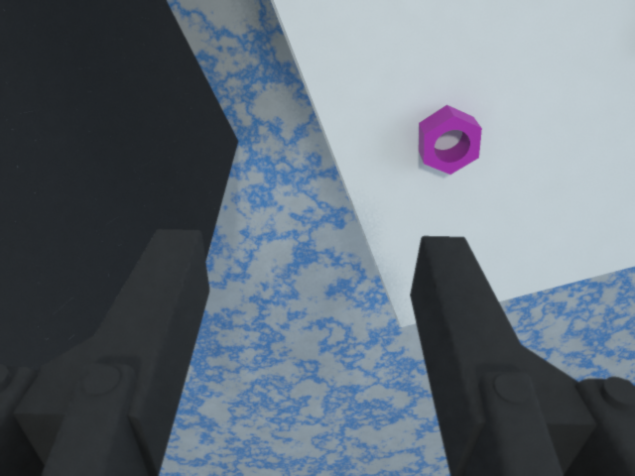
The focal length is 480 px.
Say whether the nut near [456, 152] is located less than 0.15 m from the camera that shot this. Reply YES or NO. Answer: NO
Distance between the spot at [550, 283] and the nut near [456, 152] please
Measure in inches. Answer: That's roughly 6.9 in.
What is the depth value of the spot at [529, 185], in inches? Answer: 14.6 in, roughly.
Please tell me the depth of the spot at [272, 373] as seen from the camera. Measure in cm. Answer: It's roughly 151.5 cm from the lens.
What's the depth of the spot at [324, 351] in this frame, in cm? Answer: 145.7 cm from the camera.
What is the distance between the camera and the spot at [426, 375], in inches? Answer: I'd say 60.4 in.
